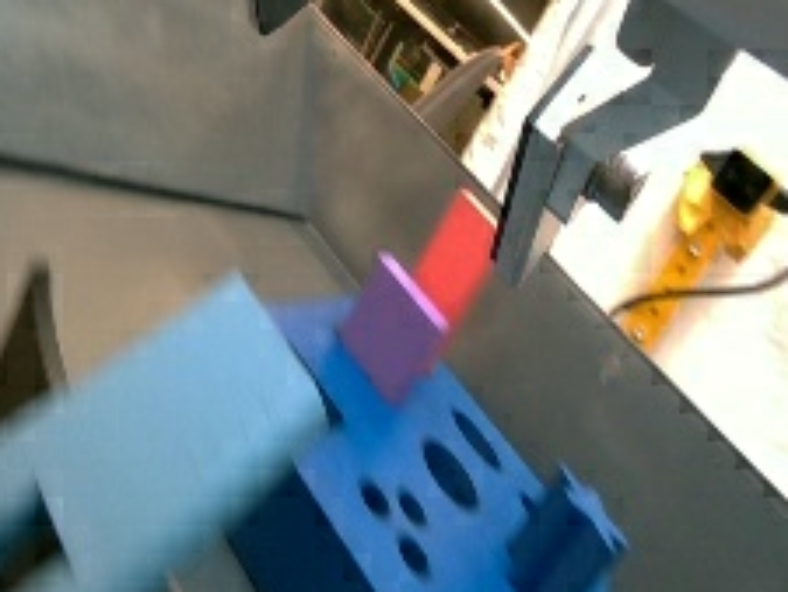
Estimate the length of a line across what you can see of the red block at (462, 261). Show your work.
Actual size ≈ 4.3 cm
Endpoints: (428, 244), (484, 273)
Apparent size = √((484 - 428)² + (273 - 244)²) = 63 px
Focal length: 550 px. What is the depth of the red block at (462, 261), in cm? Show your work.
Distance from the camera = focal length · actual size / apparent size = 550 · 4.3 / 63 = 37.5 cm
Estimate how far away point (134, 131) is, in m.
0.429
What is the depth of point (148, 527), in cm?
14.3
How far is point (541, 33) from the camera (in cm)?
60.6
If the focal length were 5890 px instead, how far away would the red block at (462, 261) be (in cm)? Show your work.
Distance from the camera = focal length · actual size / apparent size = 5890 · 4.3 / 63 = 402.0 cm
